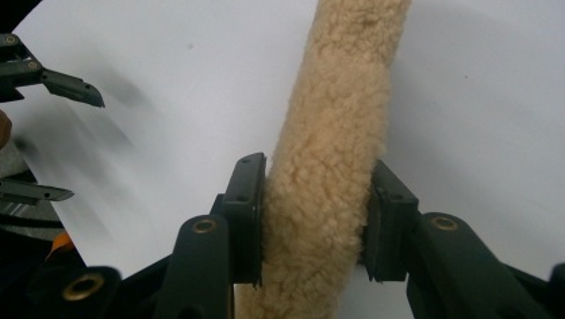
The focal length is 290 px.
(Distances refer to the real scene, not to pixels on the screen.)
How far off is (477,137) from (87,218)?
1.008 ft

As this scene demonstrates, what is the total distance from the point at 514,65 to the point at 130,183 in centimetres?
29.9

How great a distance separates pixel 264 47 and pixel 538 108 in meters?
0.197

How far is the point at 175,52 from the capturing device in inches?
10.74

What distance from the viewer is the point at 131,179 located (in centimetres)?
24.9

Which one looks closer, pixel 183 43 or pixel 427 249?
pixel 427 249

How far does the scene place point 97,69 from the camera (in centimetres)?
29.4

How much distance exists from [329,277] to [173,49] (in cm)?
26.1

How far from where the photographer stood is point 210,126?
24.2 cm

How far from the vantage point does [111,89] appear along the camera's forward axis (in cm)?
28.2

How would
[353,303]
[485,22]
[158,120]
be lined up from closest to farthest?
[353,303] → [485,22] → [158,120]

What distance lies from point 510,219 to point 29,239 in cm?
51.1

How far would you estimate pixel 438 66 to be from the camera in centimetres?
20.5

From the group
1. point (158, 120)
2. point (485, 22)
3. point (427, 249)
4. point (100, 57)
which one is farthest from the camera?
point (100, 57)

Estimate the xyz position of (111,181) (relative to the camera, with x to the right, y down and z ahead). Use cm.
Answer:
(-14.9, 1.9, 25.4)

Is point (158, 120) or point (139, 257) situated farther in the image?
point (158, 120)

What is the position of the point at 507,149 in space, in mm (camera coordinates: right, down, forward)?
(140, -6, 181)

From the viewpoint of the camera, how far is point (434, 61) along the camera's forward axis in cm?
20.7

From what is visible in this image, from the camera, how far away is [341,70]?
9.6 cm

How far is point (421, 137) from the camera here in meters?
0.196

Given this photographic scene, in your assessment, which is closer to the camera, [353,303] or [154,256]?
[353,303]

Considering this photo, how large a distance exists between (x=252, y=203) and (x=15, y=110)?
369mm

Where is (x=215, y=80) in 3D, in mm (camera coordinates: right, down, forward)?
(-58, -68, 252)
